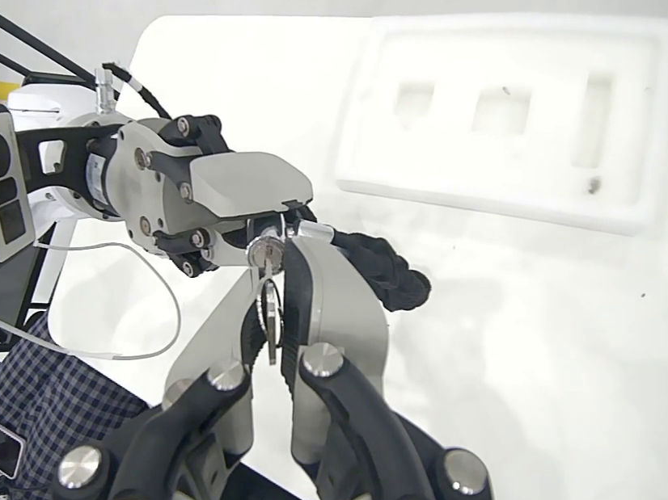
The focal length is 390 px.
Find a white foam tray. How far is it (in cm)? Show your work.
Location: (509, 200)
Opposite edges: (355, 88), (667, 130)
Size in the image = √((667 − 355)² + (130 − 88)²) = 315 px
Actual size ≈ 31.6 cm
Distance = focal length × actual size / size in the image = 390 × 31.6 / 315 = 39.1 cm
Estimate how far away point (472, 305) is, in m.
0.414
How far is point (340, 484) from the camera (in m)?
0.079
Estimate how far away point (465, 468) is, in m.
0.068
